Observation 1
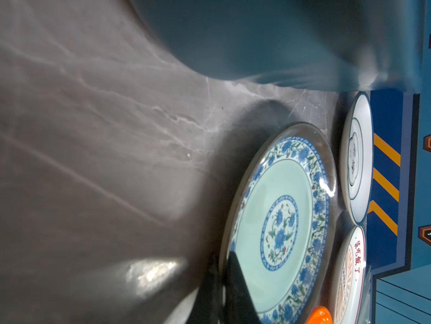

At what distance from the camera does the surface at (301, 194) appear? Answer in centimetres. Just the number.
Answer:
15.6
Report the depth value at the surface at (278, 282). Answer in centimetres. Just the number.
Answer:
14.5
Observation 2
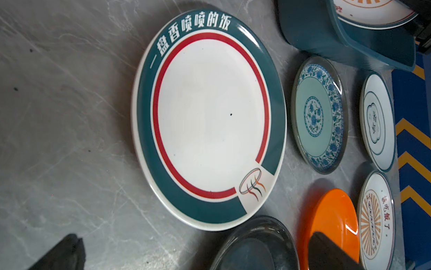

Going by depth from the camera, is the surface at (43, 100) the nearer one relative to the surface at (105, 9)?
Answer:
yes
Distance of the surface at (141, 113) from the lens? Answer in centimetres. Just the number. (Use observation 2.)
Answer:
16.1
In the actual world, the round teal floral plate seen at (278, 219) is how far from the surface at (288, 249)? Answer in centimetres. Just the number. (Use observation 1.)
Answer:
3.4
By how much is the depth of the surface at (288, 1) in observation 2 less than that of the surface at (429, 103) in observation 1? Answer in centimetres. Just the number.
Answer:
9.2
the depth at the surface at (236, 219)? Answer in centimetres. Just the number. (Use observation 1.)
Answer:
9.4
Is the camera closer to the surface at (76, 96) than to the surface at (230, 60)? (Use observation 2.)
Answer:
yes
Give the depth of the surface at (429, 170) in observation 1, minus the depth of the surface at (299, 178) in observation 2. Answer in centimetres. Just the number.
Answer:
5.5
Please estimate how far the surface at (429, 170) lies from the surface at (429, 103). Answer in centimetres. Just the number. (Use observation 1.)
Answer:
13.8
